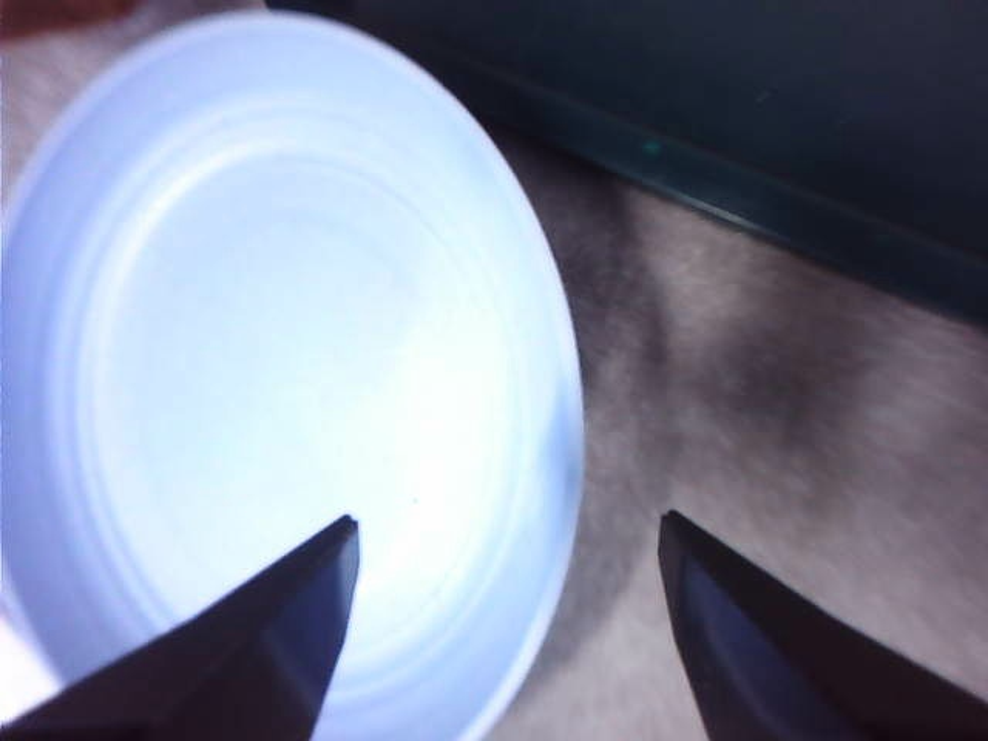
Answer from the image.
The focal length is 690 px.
Should the TCP slide left or right to align with the plate at (x=277, y=309)? Left.
Is the plate at (x=277, y=309) beyond where the jaws end up after a 20 centimetres advance along their pointing direction? No.
